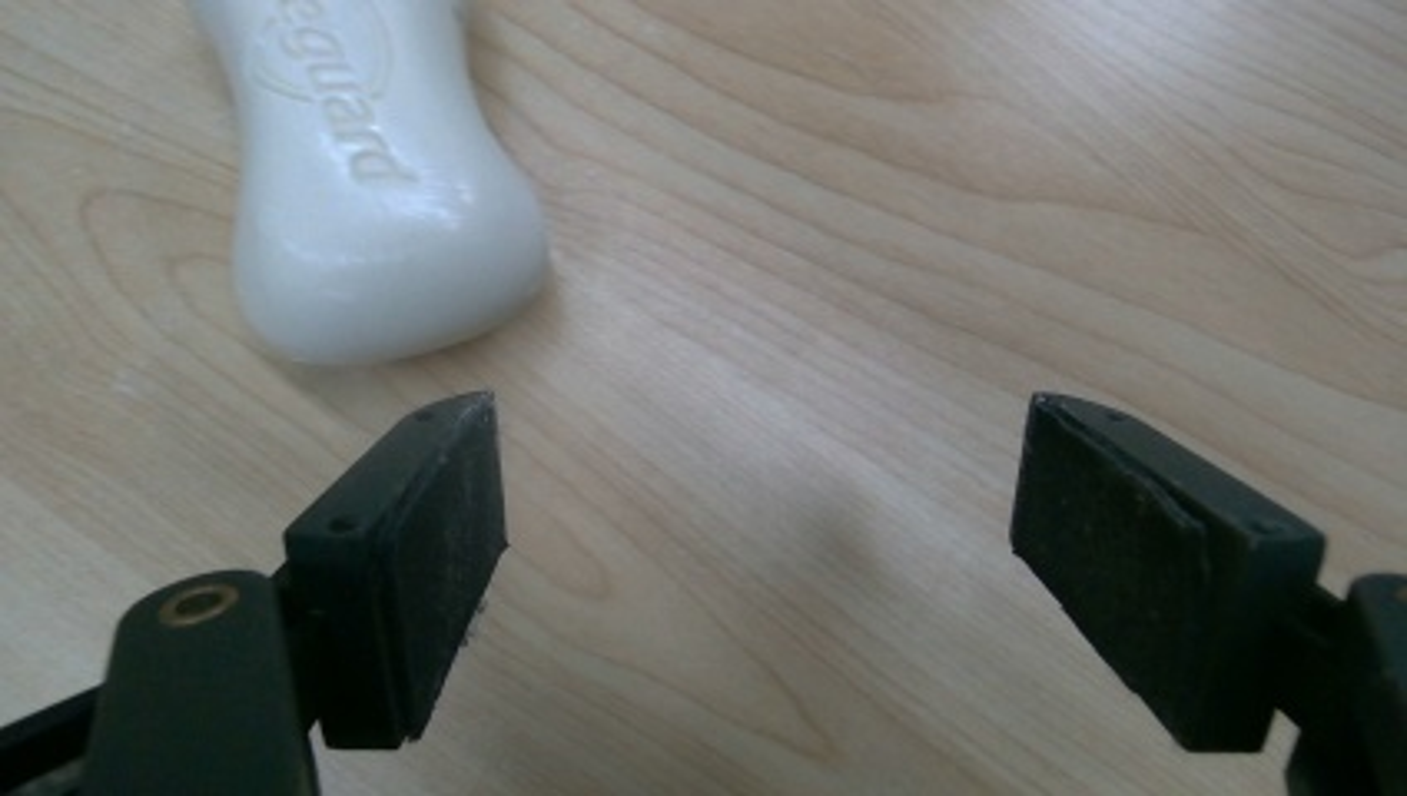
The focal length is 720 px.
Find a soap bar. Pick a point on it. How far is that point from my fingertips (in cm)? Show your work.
Where the fingertips would meet: pixel (759, 439), depth ≈ 11.2 cm
Soap bar: pixel (370, 184), depth ≈ 11.1 cm
Forward = object depth − fingertip depth = 11.1 − 11.2 = -0.1 cm
Right of the fingertips ≈ -6.0 cm
Down from the fingertips ≈ -4.0 cm
Distance = √(forward² + right² + down²) = √((-0.1)² + (-6.0)² + (-4.0)²) = 7.2 cm
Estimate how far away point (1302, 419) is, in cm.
14.6
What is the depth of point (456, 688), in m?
0.124
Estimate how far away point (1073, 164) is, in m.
0.155
